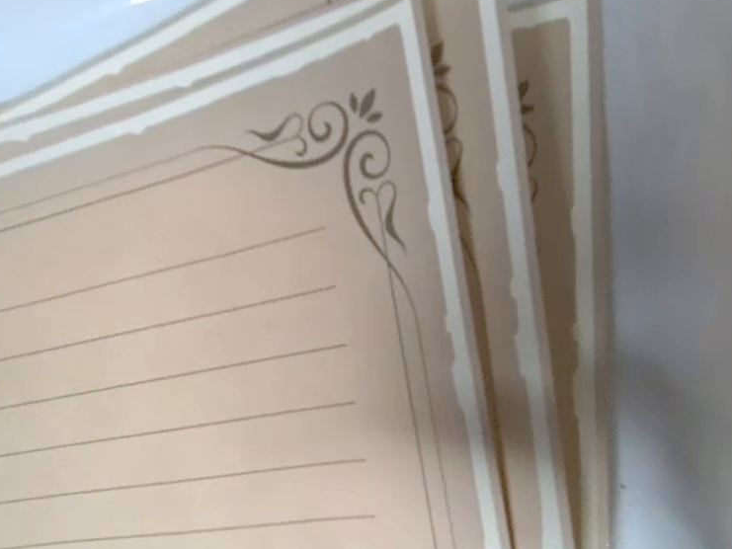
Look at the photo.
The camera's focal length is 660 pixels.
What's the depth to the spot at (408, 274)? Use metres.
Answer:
around 0.137 m
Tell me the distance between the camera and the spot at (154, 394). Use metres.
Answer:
around 0.158 m
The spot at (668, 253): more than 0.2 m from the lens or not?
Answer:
no
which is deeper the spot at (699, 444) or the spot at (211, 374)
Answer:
the spot at (211, 374)
